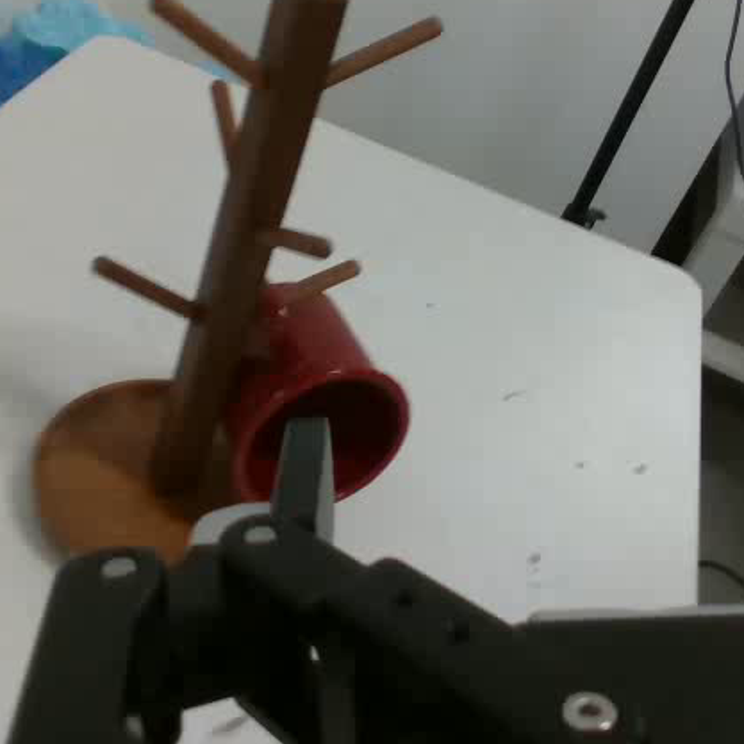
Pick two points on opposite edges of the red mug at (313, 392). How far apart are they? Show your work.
Actual size ~ 8.7 cm
Edges: (232, 392), (404, 392)
Size in pixels = 404 - 232 = 172 px
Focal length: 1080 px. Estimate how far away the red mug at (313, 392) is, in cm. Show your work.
Depth = focal length * actual size / size in pixels = 1080 * 8.7 / 172 = 54.6 cm
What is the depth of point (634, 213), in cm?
141.9
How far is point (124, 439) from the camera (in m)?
0.610
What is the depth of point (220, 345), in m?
0.521
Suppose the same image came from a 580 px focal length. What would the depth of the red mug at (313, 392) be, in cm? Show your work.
Depth = focal length * actual size / size in pixels = 580 * 8.7 / 172 = 29.3 cm
